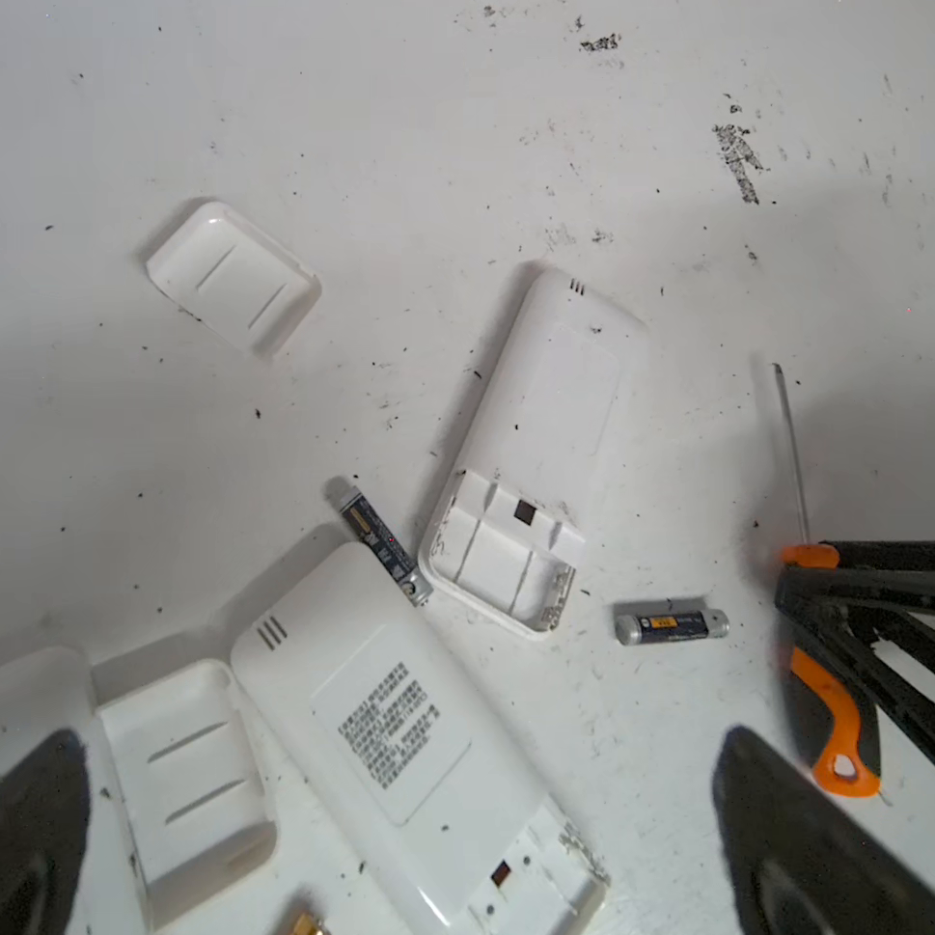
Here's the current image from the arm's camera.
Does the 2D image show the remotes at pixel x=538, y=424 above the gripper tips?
Yes.
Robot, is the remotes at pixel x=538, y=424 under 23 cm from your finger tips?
Yes.
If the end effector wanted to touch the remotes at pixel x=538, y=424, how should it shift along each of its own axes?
Right by 5.4 cm, down by 3.0 cm, forward by 14.5 cm.
